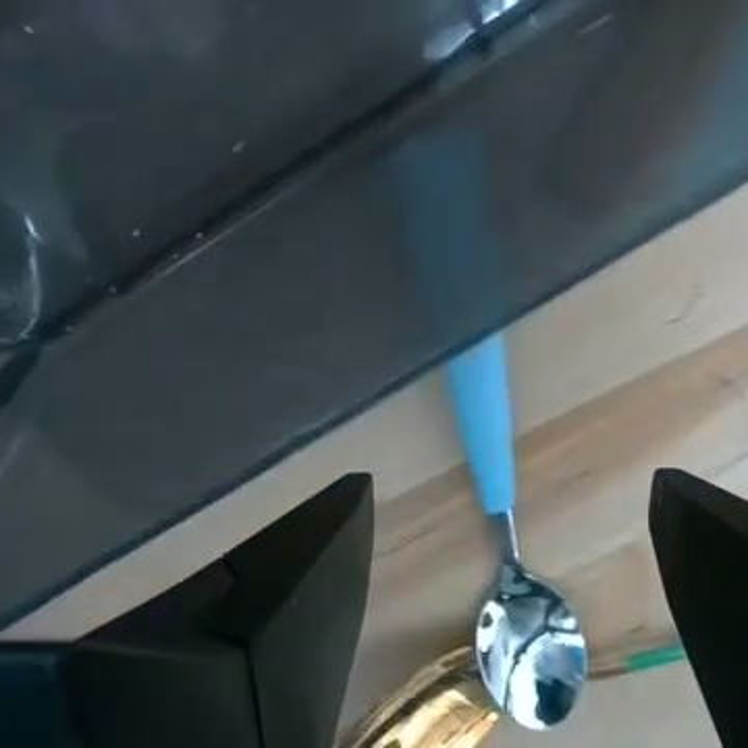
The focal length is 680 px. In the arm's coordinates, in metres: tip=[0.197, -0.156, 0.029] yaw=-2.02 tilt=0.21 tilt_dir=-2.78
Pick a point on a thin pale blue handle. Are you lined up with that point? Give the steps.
Thin pale blue handle: pixel (478, 370)
Where the gripper would land: (472, 378)
Gap right in the picture ≈ 0.001 m
Gap up in the picture ≈ 0.002 m
Picture right, in the arm's axes = (cos(yaw), sin(yaw)) = (cos(-2.02), sin(-2.02)) = (-0.434, -0.901)
Picture up, in the arm's axes = (-sin(yaw), cos(yaw)) = (0.901, -0.434)
Move = gap right · picture right + gap up · picture up = 0.001 · (-0.434, -0.901) + 0.002 · (0.901, -0.434) = (0.001, -0.002) m
Target = tip + move = (0.197, -0.156) + (0.001, -0.002) = (0.198, -0.158) m
Length of the move = √(0.001² + (-0.002)²) = 0.002 m
Lined up (within 0.02 m)? 0.002 < 0.02, so yes
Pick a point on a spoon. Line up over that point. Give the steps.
Spoon: pixel (528, 632)
Where the gripper would land: (472, 378)
Gap right in the picture ≈ 0.014 m
Gap up in the picture ≈ -0.071 m
Picture right, in the arm's axes = (cos(yaw), sin(yaw)) = (cos(-2.02), sin(-2.02)) = (-0.434, -0.901)
Picture up, in the arm's axes = (-sin(yaw), cos(yaw)) = (0.901, -0.434)
Move = gap right · picture right + gap up · picture up = 0.014 · (-0.434, -0.901) + (-0.071) · (0.901, -0.434) = (-0.070, 0.018) m
Target = tip + move = (0.197, -0.156) + (-0.070, 0.018) = (0.127, -0.138) m
Length of the move = √((-0.070)² + 0.018²) = 0.072 m
Already lined up (within 0.02 m)? 0.072 ≥ 0.02, so no
